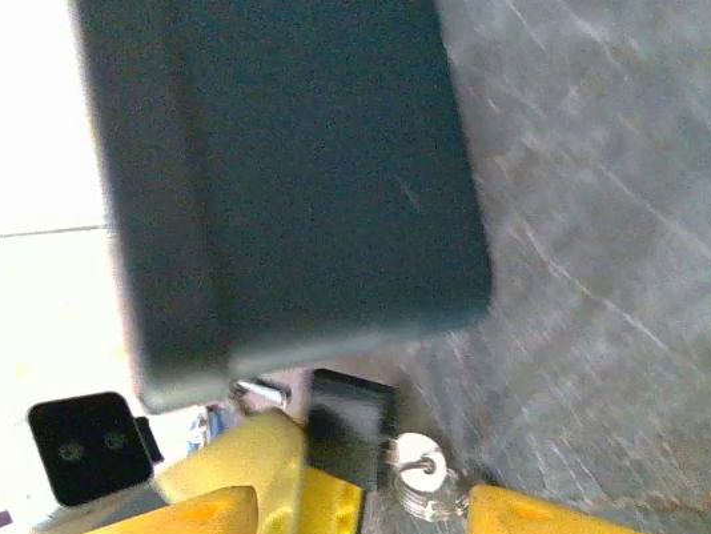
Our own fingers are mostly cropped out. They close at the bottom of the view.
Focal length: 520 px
The padlock at [353, 426] — how far ahead of the fingertips along the approach axis in centimetres? 5.8 centimetres.
Is the padlock at [353, 426] within 1 centimetre of the gripper's line of approach? Return a boolean. False
If you want to line up with the key at [417, 469], is it a left or a right move? Right.
What's the depth of the key at [417, 469] in this frame in centimetres? 15.7 centimetres.
